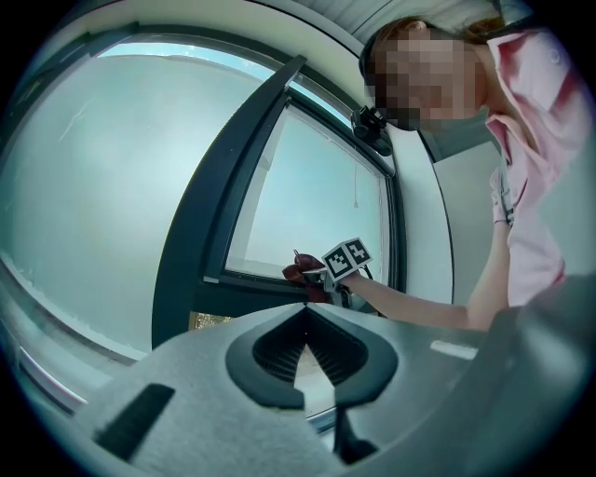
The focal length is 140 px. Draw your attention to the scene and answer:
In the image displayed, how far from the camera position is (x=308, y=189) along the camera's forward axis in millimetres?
551

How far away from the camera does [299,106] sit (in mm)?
520

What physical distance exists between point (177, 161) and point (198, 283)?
0.36 metres

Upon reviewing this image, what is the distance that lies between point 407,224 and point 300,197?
27.20 inches

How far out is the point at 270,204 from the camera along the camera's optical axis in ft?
1.50

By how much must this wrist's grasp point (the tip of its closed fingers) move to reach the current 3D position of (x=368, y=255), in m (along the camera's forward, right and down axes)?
(0.188, 0.144, -0.007)

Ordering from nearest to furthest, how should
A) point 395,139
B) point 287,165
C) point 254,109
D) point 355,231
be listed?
point 254,109, point 287,165, point 355,231, point 395,139

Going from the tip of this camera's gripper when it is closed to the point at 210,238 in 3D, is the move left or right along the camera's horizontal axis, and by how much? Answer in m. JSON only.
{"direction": "left", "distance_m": 0.201}

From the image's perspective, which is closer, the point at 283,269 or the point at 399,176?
the point at 283,269

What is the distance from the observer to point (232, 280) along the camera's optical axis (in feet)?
0.95

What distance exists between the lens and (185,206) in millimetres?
236

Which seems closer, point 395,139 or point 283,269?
point 283,269

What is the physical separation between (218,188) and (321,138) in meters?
0.64

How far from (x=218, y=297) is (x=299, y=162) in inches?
21.77

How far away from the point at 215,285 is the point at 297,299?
0.22 meters

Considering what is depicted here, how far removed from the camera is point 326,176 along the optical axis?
62.0 centimetres

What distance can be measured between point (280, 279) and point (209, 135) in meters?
0.52

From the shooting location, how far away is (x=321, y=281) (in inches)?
13.88

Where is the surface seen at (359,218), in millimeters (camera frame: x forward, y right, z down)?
(696, 307, -88)

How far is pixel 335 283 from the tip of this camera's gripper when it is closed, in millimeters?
219

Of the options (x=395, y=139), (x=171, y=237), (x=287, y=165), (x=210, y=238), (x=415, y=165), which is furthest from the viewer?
(x=395, y=139)

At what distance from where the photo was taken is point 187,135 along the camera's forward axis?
1.063 ft

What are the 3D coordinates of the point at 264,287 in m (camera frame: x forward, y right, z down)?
(0.324, -0.086, 0.126)

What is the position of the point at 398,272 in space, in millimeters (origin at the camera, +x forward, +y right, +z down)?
(667, 532, 203)

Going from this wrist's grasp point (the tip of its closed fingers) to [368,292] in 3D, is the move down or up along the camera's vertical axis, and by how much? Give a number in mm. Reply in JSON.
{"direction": "down", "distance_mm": 69}

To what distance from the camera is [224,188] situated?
0.937ft

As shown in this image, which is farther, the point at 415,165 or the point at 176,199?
the point at 415,165
